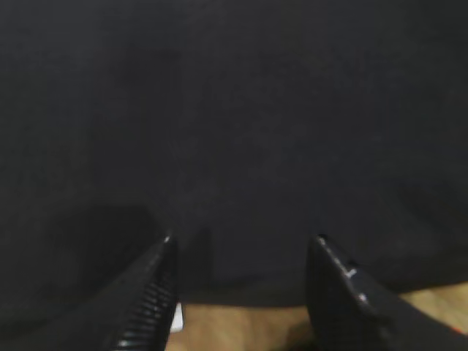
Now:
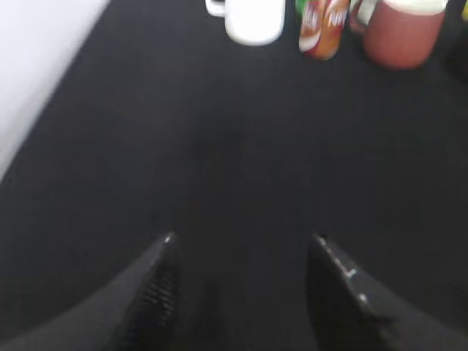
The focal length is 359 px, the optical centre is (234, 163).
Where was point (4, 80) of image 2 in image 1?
out of view
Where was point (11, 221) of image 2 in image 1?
out of view
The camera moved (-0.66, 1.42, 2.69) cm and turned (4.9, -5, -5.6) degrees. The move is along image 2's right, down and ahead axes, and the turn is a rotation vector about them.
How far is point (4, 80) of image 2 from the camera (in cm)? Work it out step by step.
Same point in image 1: out of view, so can't triangulate
Estimated depth ≈ 36.9 cm
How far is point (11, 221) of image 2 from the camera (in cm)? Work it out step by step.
Same point in image 1: out of view, so can't triangulate
Estimated depth ≈ 28.8 cm
